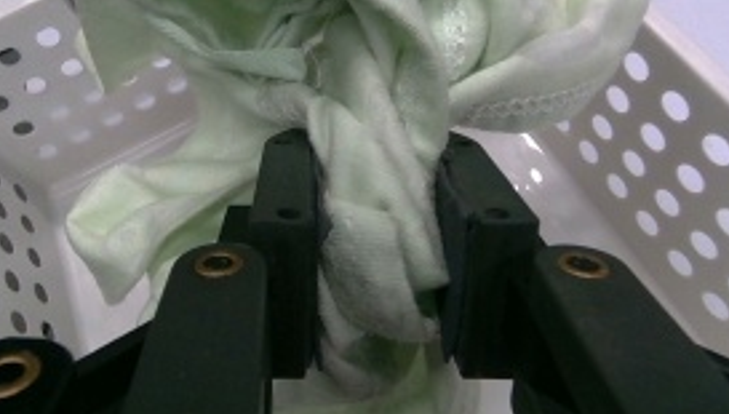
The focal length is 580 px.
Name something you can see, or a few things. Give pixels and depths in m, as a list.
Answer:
- cloth [375,209]: 0.093 m

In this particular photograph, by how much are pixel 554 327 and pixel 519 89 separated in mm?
48

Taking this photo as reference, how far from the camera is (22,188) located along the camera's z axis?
22.3 cm

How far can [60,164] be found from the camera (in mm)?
234

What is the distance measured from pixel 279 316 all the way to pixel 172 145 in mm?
184

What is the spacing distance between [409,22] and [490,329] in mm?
48

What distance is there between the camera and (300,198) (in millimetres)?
84

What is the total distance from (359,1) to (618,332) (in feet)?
0.20

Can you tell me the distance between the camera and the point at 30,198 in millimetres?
225

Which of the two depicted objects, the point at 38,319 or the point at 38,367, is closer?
the point at 38,367

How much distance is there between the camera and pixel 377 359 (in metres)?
0.10

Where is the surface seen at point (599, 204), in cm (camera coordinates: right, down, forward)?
(8.3, -0.1, 21.1)

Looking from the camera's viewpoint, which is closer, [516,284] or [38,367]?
[38,367]

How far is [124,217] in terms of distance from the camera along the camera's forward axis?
0.12 meters

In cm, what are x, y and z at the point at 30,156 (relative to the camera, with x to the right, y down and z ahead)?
(-13.4, -2.0, 22.3)

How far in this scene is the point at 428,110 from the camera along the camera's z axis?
0.10 m

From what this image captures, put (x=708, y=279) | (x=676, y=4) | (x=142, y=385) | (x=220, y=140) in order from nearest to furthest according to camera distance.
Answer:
(x=142, y=385) < (x=220, y=140) < (x=708, y=279) < (x=676, y=4)

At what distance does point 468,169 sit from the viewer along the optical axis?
0.10 meters
